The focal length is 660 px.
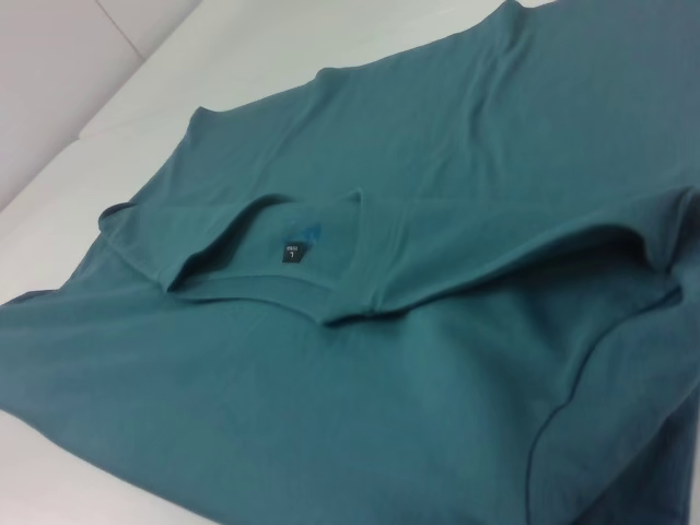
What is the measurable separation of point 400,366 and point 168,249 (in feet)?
0.89

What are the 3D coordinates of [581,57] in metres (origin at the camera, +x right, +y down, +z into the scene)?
(0.144, -0.133, 0.428)

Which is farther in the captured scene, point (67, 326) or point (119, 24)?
point (119, 24)

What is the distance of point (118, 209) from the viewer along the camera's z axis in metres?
0.64

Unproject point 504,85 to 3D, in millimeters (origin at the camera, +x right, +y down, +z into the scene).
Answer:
(99, -120, 446)

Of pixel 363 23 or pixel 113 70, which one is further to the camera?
pixel 113 70

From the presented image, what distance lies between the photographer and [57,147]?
3.298 feet

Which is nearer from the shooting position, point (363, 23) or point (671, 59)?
point (671, 59)

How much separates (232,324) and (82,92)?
77.2 cm

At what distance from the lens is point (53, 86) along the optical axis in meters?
1.00

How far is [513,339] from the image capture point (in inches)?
11.50

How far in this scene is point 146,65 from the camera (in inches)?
43.52

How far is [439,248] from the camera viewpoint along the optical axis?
0.36m

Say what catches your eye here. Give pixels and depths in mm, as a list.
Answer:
- shirt (436,362): 301 mm

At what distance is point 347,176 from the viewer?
18.82 inches

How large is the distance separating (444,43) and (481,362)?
340mm

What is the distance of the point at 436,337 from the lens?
0.31 m

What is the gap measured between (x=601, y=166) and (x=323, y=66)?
0.39 metres
